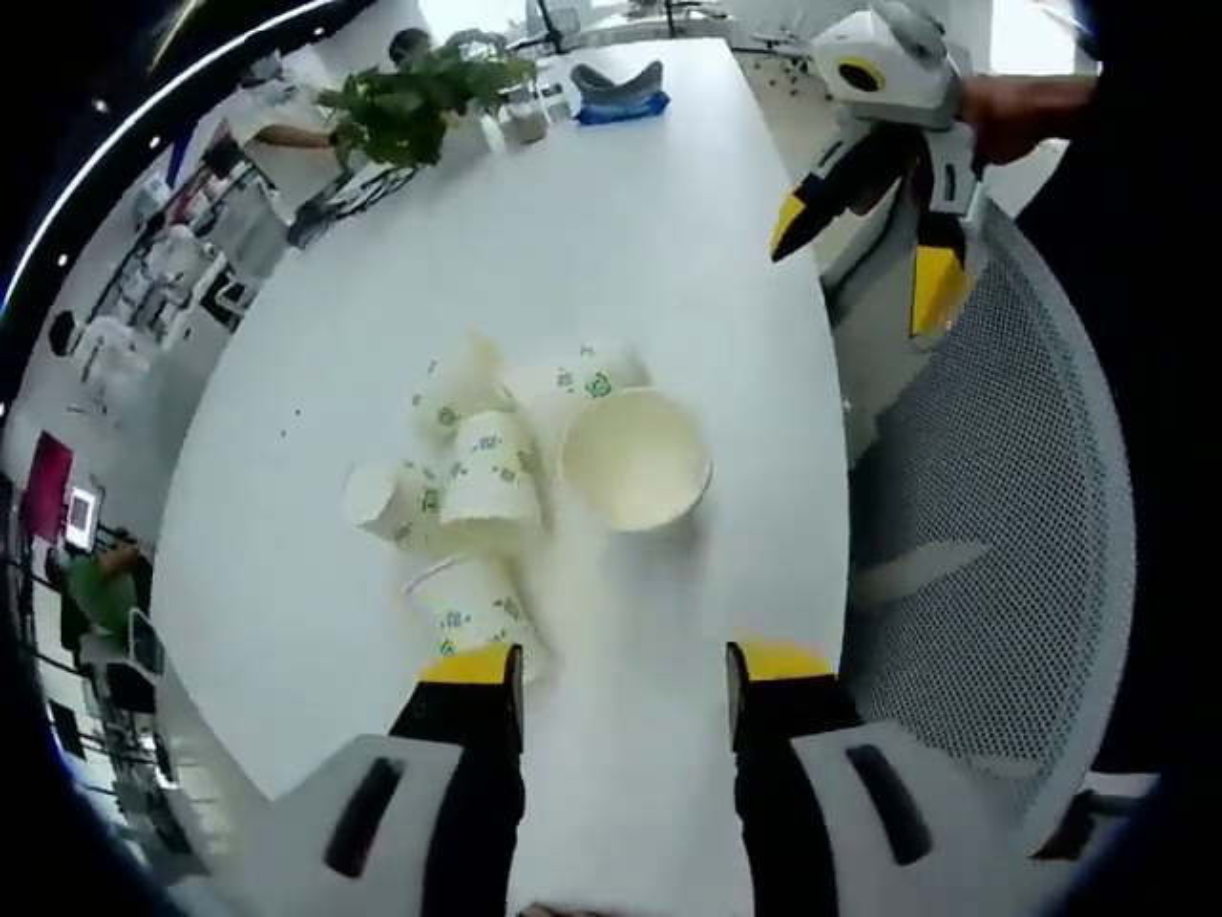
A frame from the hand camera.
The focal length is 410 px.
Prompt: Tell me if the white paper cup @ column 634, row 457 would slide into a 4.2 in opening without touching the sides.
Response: yep

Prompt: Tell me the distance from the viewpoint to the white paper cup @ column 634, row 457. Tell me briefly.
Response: Roughly 8.0 in from the viewpoint.

